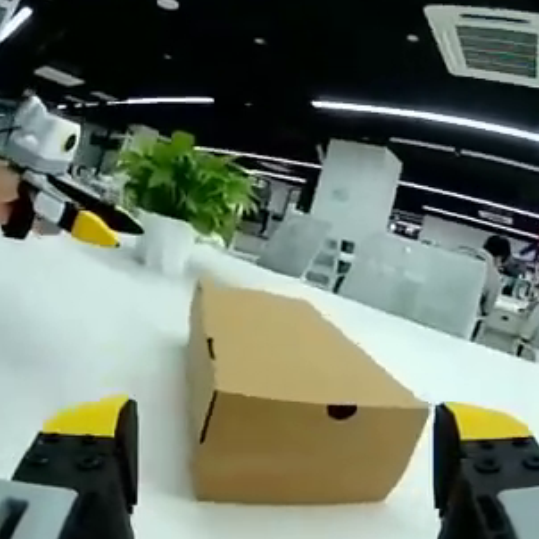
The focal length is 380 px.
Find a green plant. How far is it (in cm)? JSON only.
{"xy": [184, 184], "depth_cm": 83.0}
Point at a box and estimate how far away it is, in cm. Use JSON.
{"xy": [300, 422], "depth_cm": 21.1}
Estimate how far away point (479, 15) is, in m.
1.753
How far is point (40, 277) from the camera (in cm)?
53.7
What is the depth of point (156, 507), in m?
0.185
